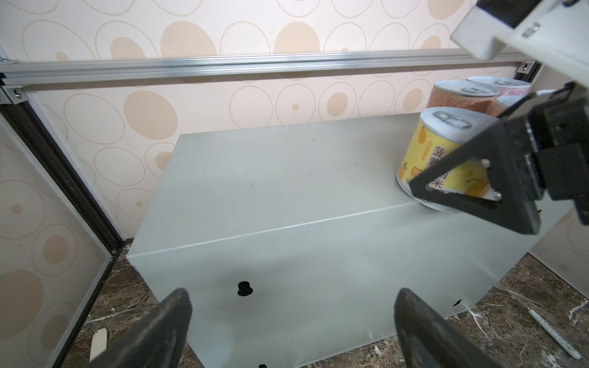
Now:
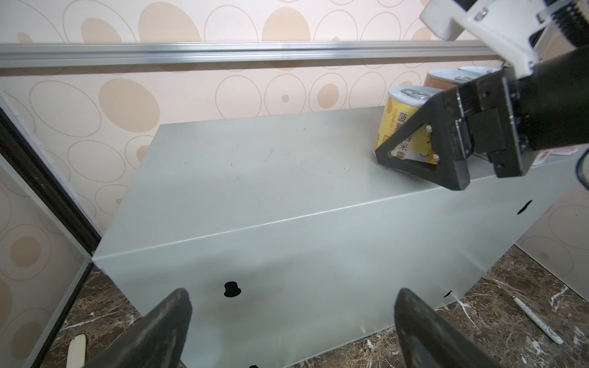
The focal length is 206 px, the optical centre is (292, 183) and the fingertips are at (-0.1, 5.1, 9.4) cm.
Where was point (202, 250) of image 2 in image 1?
[218, 250]
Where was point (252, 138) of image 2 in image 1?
[264, 147]
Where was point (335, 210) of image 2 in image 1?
[343, 216]
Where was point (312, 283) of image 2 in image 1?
[319, 286]
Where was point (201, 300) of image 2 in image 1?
[213, 297]
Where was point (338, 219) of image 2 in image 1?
[346, 225]
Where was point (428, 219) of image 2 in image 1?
[435, 226]
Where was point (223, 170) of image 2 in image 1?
[238, 178]
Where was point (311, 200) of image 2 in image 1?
[320, 207]
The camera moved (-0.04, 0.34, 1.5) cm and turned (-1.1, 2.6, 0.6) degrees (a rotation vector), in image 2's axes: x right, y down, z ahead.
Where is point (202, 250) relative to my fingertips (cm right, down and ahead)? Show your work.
Match in image 1: (218, 250)
Lens distortion: small
Corrected for the turn = (218, 250) rotated by (1.1, -2.6, -0.6) degrees = (208, 248)
Parallax in x = 208 - 202 = 6 px, too small to triangulate
Depth ≈ 14.7 cm
Right of the camera ≈ -6.4 cm
Down from the camera ≈ 4.5 cm
Offset = (right, down, depth) - fingertips = (-6.4, 4.5, 14.7) - (-0.1, 5.1, 9.4) = (-6.3, -0.6, 5.3) cm
If I closed now, would that point be between the fingertips? no
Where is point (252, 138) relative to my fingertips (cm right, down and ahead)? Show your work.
Match in image 1: (264, 147)
Lens distortion: small
Corrected for the turn = (264, 147) rotated by (1.1, -2.6, -0.6) degrees = (254, 143)
Parallax in y = 143 - 138 = 5 px, too small to triangulate
Depth ≈ 25.8 cm
Right of the camera ≈ -5.0 cm
Down from the camera ≈ -5.3 cm
Offset = (right, down, depth) - fingertips = (-5.0, -5.3, 25.8) - (-0.1, 5.1, 9.4) = (-4.9, -10.4, 16.4) cm
If I closed now, would that point be between the fingertips? no
